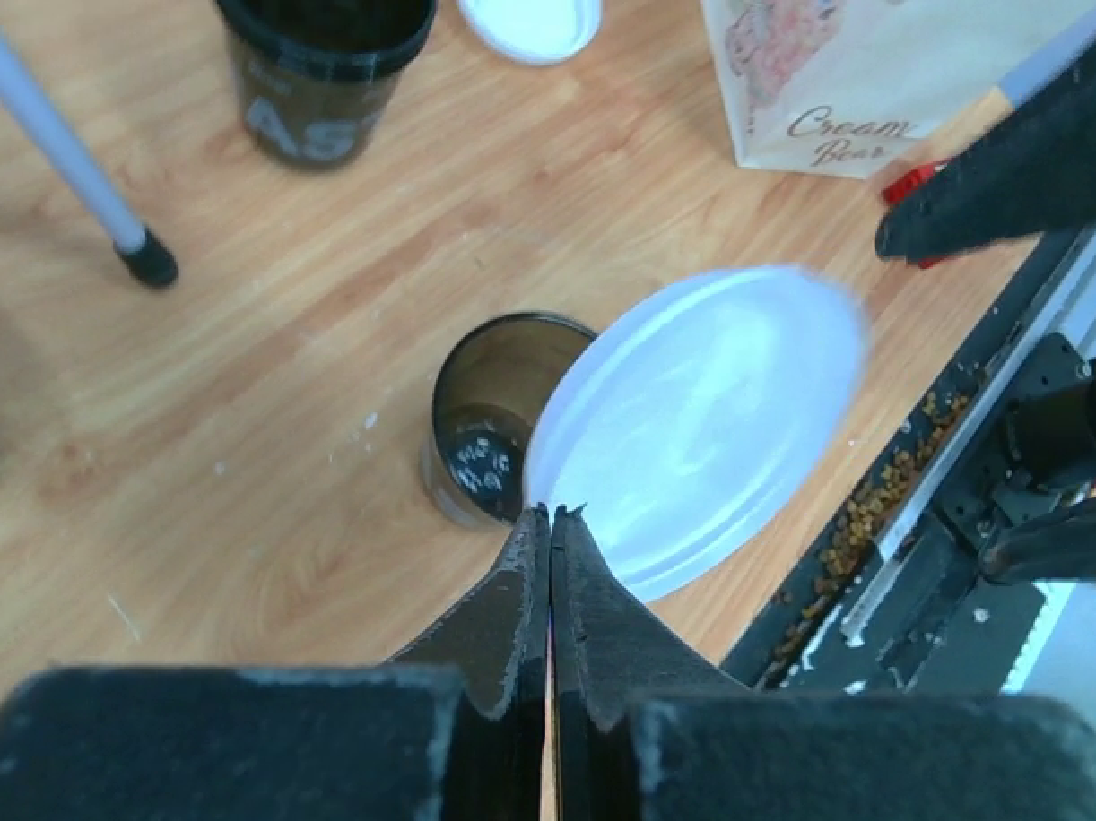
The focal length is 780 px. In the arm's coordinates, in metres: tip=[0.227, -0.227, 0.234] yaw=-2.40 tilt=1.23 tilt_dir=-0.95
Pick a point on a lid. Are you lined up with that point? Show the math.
Lid: pixel (689, 418)
Going straight down, the gripper lands at: (387, 618)
Gap right in the image ≈ 0.033 m
Gap up in the image ≈ 0.028 m
Image right, in the arm's axes = (cos(yaw), sin(yaw)) = (cos(-2.40), sin(-2.40)) = (-0.737, -0.675)
Image up, in the arm's axes = (-sin(yaw), cos(yaw)) = (0.675, -0.737)
Move = gap right × image right + gap up × image up = 0.033 × (-0.737, -0.675) + 0.028 × (0.675, -0.737) = (-0.005, -0.043) m
New position = tip + move = (0.227, -0.227) + (-0.005, -0.043) = (0.222, -0.270) m
Length of the move = √((-0.005)² + (-0.043)²) = 0.043 m
Lined up (within 0.02 m)? 0.043 ≥ 0.02, so no
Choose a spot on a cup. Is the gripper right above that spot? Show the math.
Cup: pixel (510, 359)
Going straight down, the gripper lands at: (387, 618)
Gap right in the image ≈ 0.035 m
Gap up in the image ≈ 0.106 m
Image right, in the arm's axes = (cos(yaw), sin(yaw)) = (cos(-2.40), sin(-2.40)) = (-0.737, -0.675)
Image up, in the arm's axes = (-sin(yaw), cos(yaw)) = (0.675, -0.737)
Move = gap right × image right + gap up × image up = 0.035 × (-0.737, -0.675) + 0.106 × (0.675, -0.737) = (0.046, -0.102) m
New position = tip + move = (0.227, -0.227) + (0.046, -0.102) = (0.273, -0.329) m
Length of the move = √(0.046² + (-0.102)²) = 0.112 m
Lined up (within 0.02 m)? 0.112 ≥ 0.02, so no
